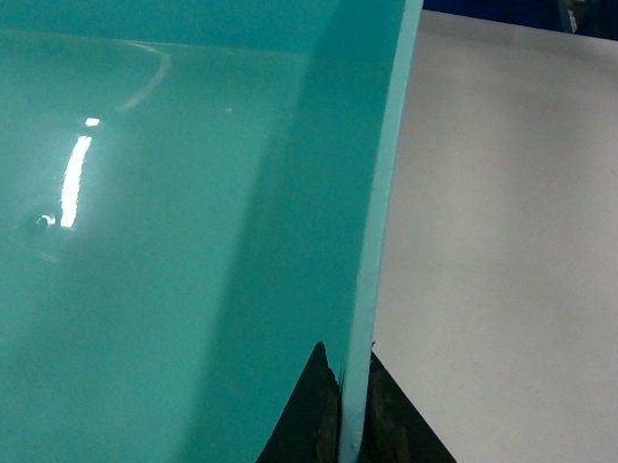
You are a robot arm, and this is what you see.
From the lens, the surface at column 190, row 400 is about 17.6 centimeters away.
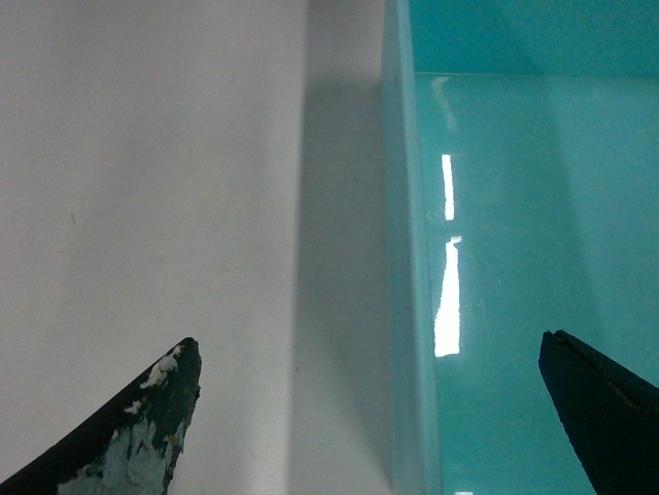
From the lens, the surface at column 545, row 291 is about 19.8 centimeters away.
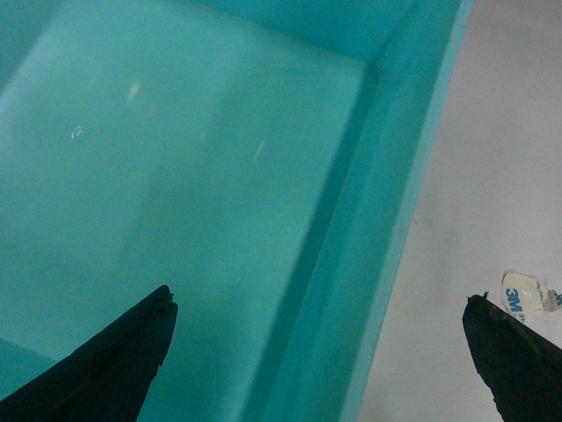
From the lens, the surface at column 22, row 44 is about 21.9 centimeters away.
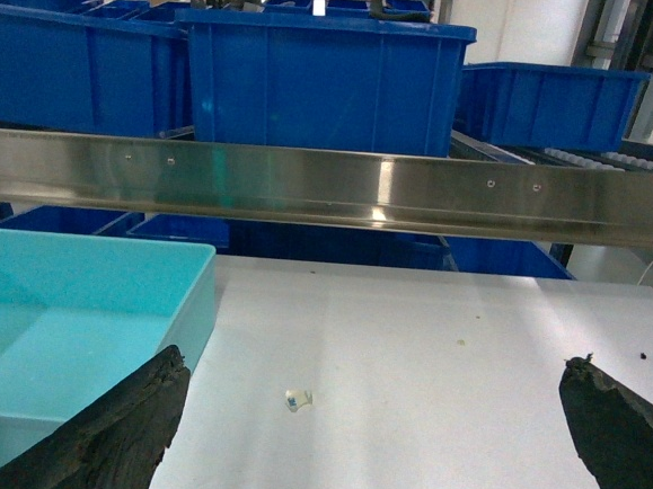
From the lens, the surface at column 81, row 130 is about 75.2 centimeters away.
